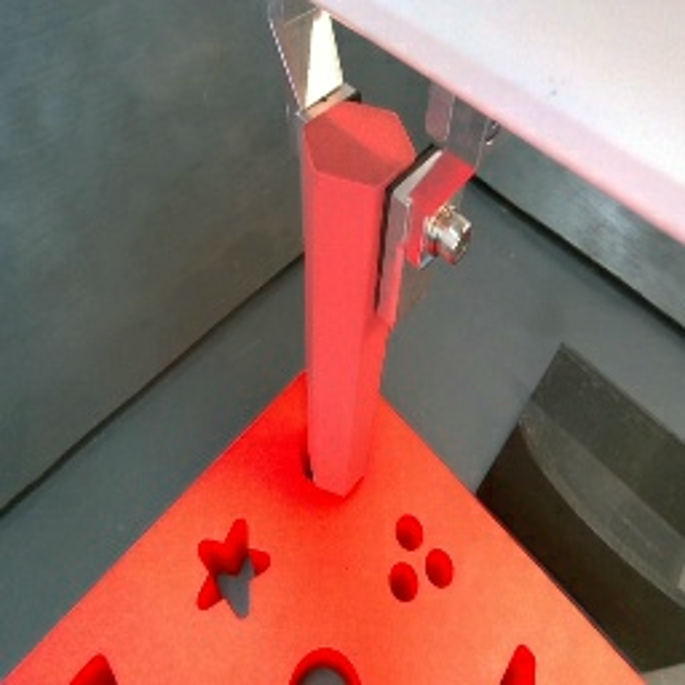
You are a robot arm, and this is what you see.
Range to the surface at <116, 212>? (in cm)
Approximately 29.3 cm
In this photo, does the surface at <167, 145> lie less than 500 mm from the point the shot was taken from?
Yes
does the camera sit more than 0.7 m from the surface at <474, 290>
No
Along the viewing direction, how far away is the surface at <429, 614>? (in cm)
Approximately 20.8 cm
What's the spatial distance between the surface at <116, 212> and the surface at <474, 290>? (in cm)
Approximately 29.6 cm
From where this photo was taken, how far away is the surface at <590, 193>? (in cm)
Approximately 39.4 cm
